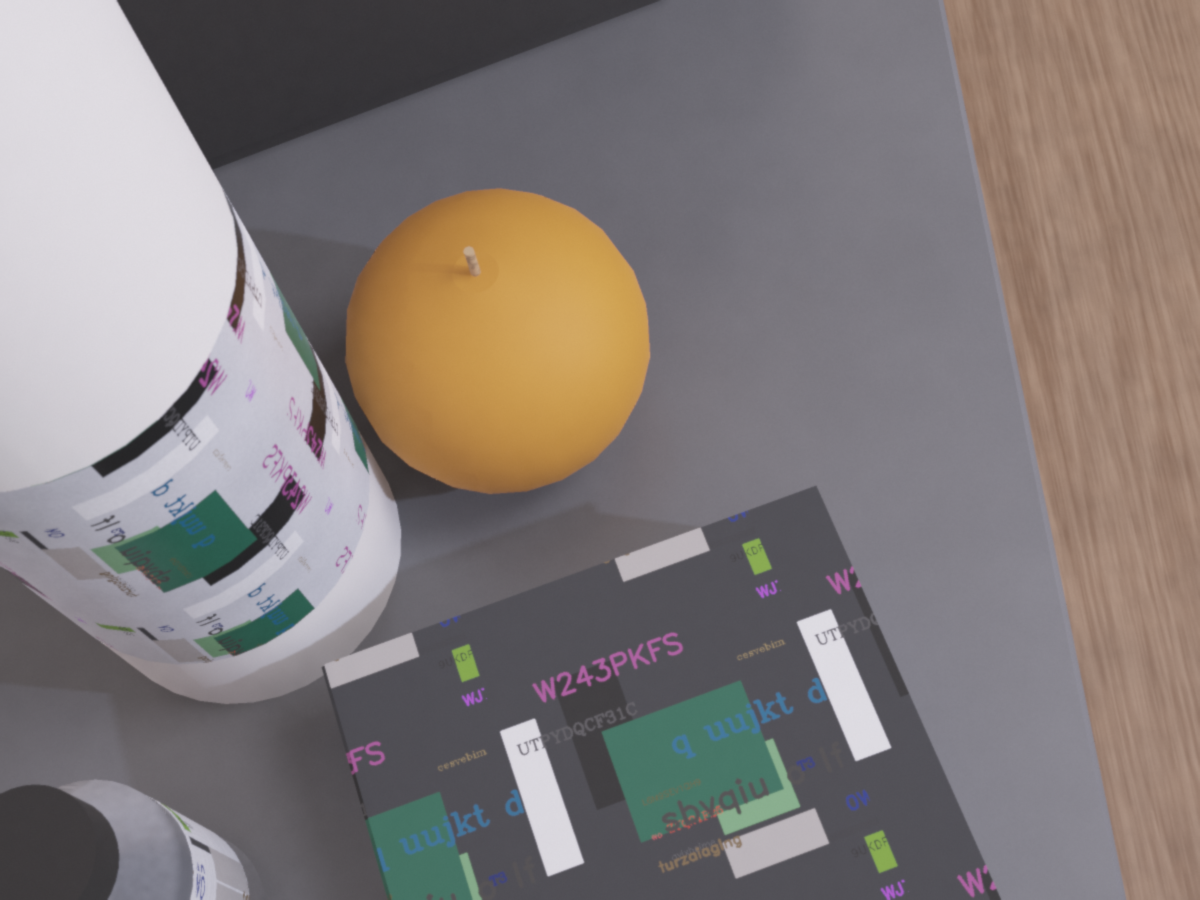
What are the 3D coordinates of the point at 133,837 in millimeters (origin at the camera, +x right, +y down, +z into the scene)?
(-100, 83, 341)

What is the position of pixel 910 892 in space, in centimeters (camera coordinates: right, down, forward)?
(7.1, 10.2, 36.3)

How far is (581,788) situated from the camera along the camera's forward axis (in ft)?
1.244

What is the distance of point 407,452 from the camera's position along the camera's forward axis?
1.346 feet

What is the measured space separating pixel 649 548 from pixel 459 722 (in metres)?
0.064

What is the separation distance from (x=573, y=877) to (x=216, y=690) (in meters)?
0.113

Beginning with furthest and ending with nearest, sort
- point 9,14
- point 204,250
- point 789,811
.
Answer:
1. point 789,811
2. point 204,250
3. point 9,14

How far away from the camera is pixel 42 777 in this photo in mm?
429

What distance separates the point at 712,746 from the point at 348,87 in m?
0.238

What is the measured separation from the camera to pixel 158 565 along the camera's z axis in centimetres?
33.7

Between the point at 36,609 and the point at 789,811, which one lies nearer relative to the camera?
the point at 789,811

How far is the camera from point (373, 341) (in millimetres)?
400

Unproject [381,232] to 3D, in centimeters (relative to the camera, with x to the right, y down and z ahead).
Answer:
(-6.8, -6.7, 48.9)

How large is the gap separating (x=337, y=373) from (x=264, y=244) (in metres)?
0.053

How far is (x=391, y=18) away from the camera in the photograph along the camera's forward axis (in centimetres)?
46.6

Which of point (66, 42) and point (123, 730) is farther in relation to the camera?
point (123, 730)

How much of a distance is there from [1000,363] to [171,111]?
0.260 metres

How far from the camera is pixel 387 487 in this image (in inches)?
17.47

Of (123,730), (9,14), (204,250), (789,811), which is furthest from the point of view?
(123,730)

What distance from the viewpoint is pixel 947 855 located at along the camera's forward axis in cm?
36.5

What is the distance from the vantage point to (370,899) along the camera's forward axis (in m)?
0.409

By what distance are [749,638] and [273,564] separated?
117mm

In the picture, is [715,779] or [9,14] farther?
[715,779]
